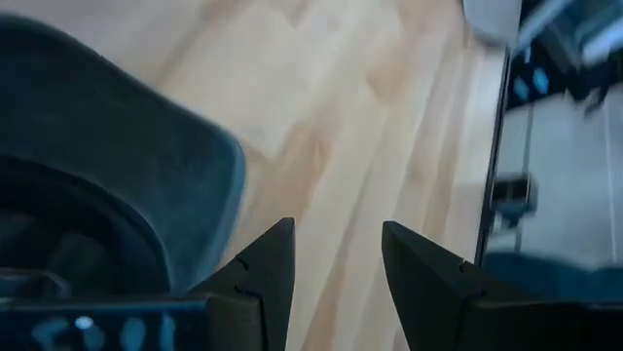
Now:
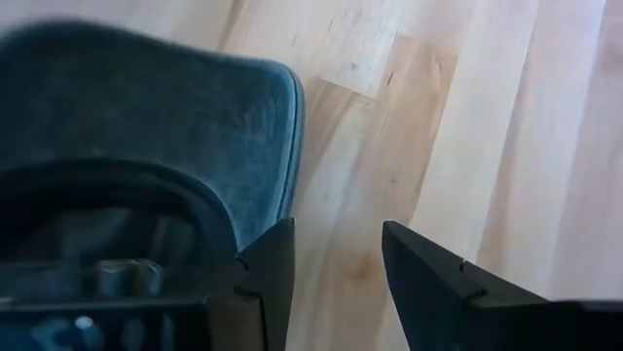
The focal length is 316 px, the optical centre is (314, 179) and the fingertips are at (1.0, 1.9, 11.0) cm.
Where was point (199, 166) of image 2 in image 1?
[134, 194]
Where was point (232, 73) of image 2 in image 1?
[183, 123]
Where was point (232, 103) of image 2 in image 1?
[176, 148]
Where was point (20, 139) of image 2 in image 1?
out of view
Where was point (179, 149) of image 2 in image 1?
[117, 175]
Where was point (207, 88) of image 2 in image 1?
[156, 127]
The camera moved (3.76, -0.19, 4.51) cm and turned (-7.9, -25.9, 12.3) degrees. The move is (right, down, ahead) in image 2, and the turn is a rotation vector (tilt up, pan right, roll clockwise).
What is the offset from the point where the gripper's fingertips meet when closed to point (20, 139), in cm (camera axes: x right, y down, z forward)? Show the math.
Same point in image 1: out of view, so can't triangulate
Depth by eye ≈ 14.2 cm
Right of the camera = (x - centre x) * depth / focal length = (20 - 314) * 14.2 / 316 = -13.2 cm
Down from the camera = (y - centre y) * depth / focal length = (139 - 179) * 14.2 / 316 = -1.8 cm
Offset = (right, down, depth) - fingertips = (-13.2, -1.8, 14.2) - (1.0, 1.9, 11.0) = (-14.2, -3.7, 3.2) cm
Between the fingers? no
